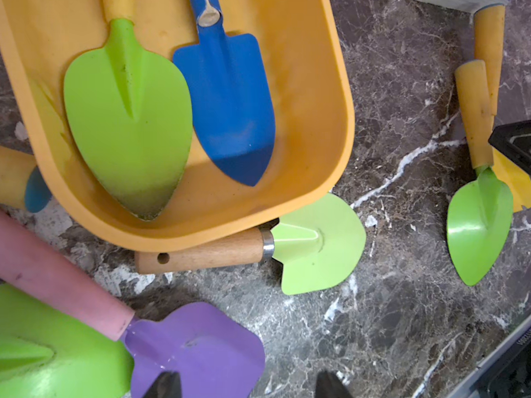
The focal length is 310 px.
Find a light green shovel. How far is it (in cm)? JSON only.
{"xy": [317, 239], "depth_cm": 22.9}
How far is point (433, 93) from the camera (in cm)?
31.4
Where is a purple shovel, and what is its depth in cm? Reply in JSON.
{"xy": [195, 344], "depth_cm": 18.0}
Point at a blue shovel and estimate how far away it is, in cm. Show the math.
Pixel: (219, 64)
Opposite edges: (182, 73), (259, 49)
Span in pixels = sqrt((259 - 182)^2 + (73 - 49)^2) = 81 px
Actual span ≈ 5.7 cm
Distance = focal length * actual span / span in pixels = 310 * 5.7 / 81 = 21.8 cm
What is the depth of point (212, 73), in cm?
20.4
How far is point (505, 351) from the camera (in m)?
0.340
